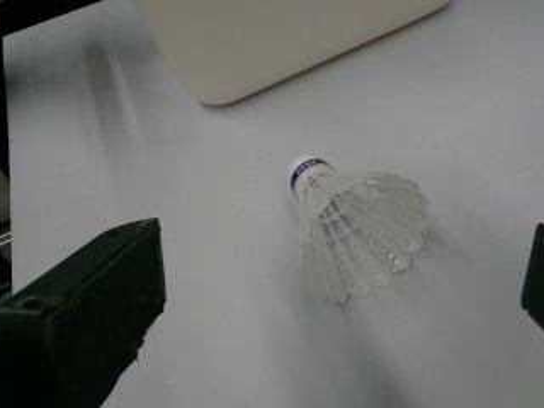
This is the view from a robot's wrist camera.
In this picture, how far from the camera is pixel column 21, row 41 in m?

0.433m from the camera.

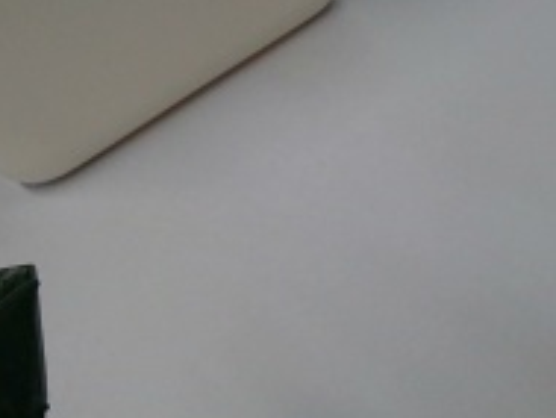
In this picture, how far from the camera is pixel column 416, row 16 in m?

0.378m from the camera.

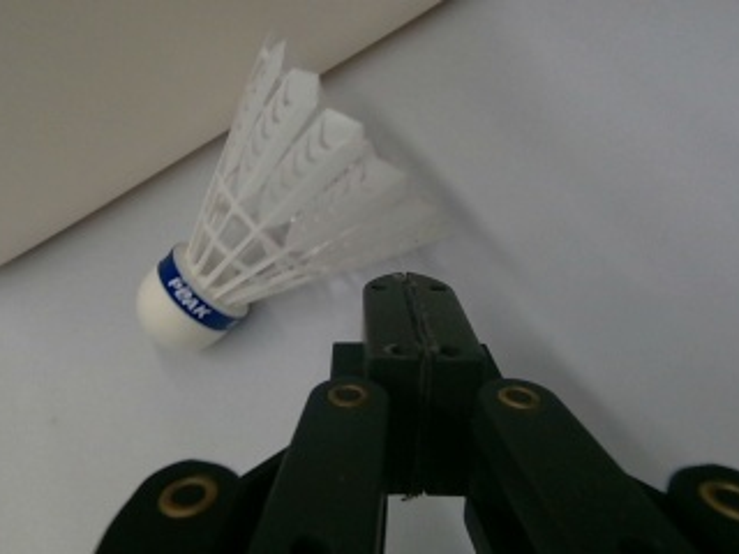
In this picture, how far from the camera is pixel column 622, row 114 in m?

0.153m from the camera.

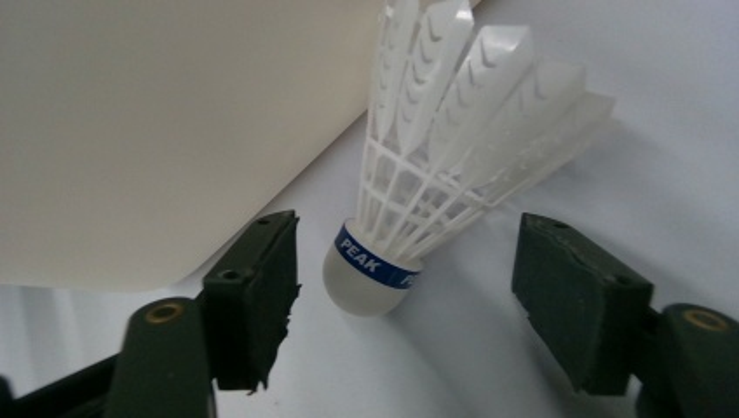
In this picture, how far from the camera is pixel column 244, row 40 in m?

0.086m from the camera.

